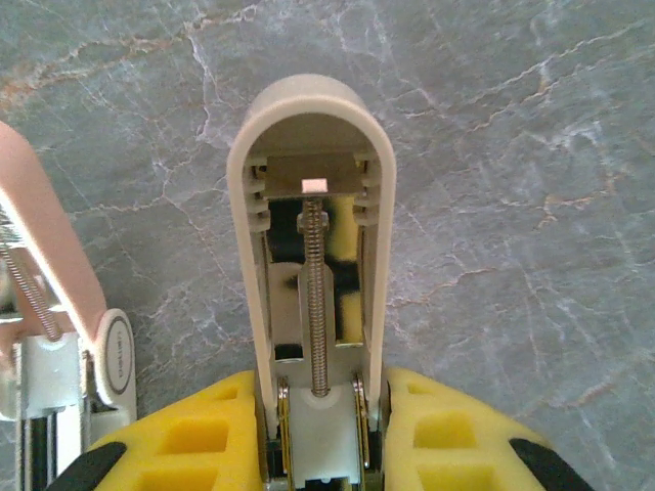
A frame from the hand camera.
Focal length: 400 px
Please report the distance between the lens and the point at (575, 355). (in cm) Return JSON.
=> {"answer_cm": 14.7}
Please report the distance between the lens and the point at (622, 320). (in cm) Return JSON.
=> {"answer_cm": 15.2}
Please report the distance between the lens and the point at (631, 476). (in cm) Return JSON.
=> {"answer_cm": 14.2}
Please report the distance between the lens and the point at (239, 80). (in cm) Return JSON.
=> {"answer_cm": 14.3}
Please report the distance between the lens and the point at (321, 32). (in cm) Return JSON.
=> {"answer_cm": 15.2}
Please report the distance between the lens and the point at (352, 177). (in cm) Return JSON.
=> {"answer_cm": 6.6}
